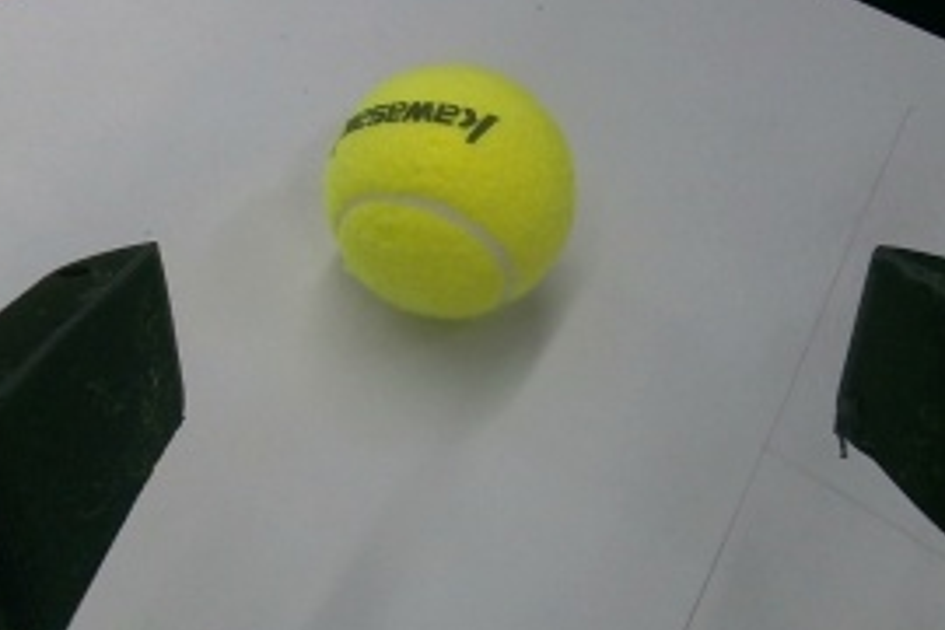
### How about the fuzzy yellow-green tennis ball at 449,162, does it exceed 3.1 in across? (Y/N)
N.

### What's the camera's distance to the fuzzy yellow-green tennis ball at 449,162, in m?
0.173 m.

